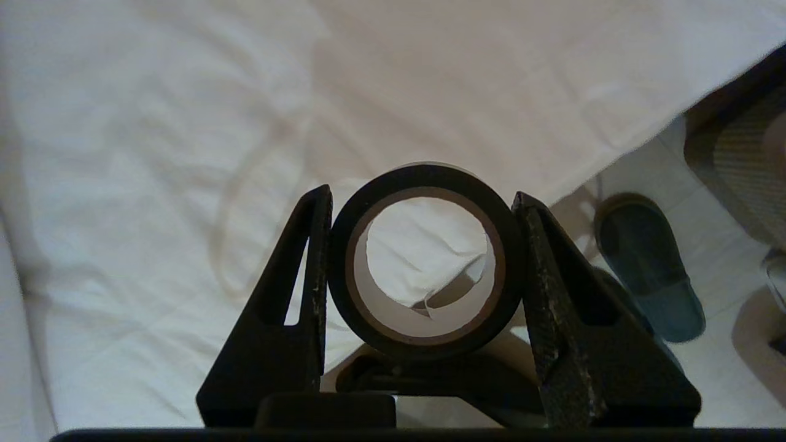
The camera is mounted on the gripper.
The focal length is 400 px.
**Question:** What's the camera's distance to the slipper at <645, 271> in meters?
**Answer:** 0.598

